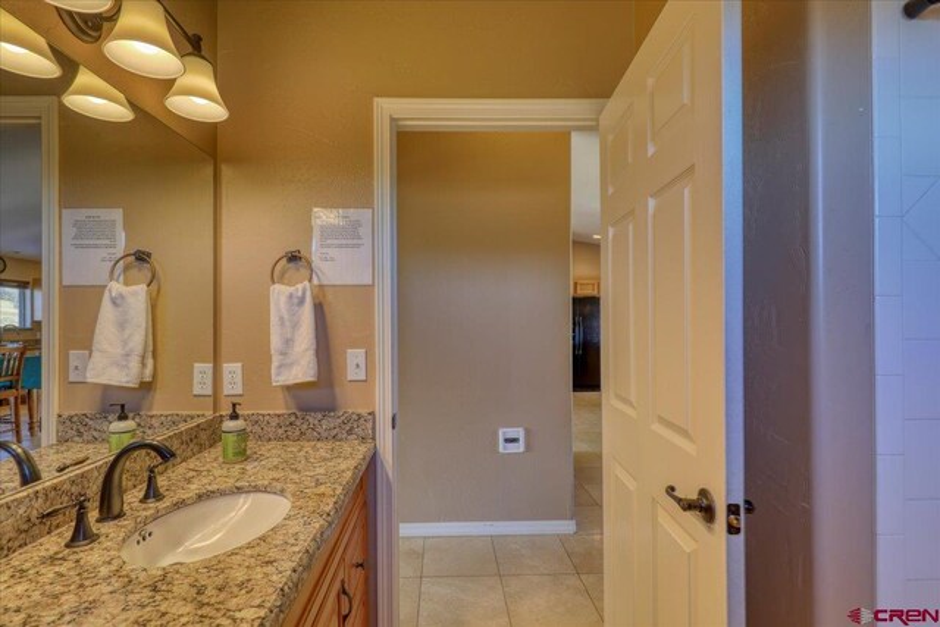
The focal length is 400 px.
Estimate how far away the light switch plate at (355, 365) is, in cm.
147.9
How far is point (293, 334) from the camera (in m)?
1.391
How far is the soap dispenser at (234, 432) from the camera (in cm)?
124.4
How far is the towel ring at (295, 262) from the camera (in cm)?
147.2
